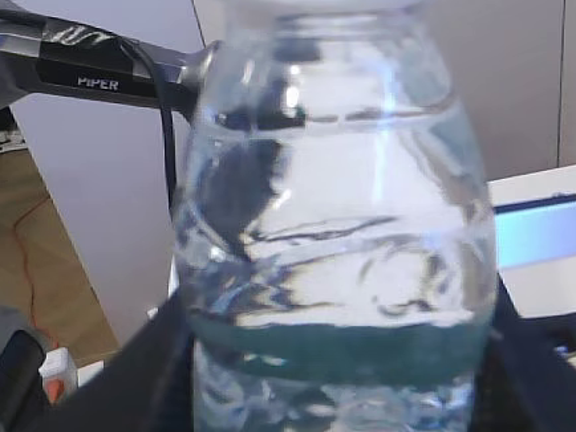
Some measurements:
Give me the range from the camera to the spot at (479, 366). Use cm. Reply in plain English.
In camera coordinates, the spot at (479, 366) has a depth of 8.6 centimeters.
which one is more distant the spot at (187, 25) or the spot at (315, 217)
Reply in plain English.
Between the spot at (187, 25) and the spot at (315, 217), the more distant from the lens is the spot at (187, 25).
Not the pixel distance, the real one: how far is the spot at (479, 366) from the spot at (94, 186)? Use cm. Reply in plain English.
The distance separating the spot at (479, 366) and the spot at (94, 186) is roughly 130.6 centimeters.
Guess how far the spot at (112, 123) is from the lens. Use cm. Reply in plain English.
The spot at (112, 123) has a depth from the camera of 125.6 centimeters.
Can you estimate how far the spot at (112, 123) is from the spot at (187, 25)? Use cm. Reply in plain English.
As the crow flies, the spot at (187, 25) to the spot at (112, 123) is 23.7 centimeters.
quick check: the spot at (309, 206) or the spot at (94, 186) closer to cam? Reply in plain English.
Of the spot at (309, 206) and the spot at (94, 186), the camera is closer to the spot at (309, 206).
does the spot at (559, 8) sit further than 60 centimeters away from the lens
Yes.
